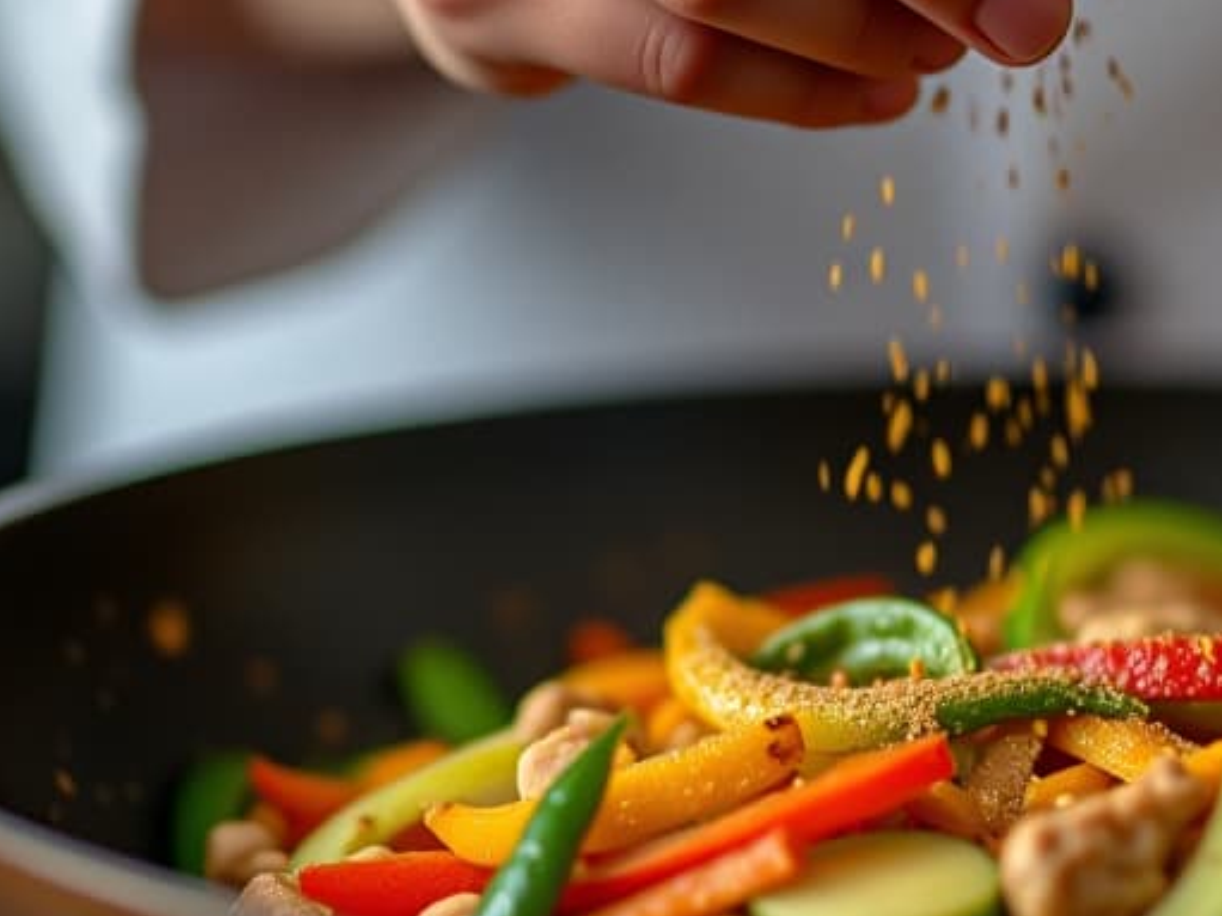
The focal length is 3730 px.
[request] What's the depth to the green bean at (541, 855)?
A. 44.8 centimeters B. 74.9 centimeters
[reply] A.
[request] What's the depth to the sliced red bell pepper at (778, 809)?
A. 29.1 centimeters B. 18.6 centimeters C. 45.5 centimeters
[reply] C.
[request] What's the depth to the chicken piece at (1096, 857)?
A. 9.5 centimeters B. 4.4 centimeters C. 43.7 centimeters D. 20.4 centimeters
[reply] C.
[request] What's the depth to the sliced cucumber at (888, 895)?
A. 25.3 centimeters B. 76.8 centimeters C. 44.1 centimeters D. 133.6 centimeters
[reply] C.
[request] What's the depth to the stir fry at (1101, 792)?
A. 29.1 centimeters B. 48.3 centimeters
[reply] B.
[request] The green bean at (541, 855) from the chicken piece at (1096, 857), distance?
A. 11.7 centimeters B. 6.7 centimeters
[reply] B.
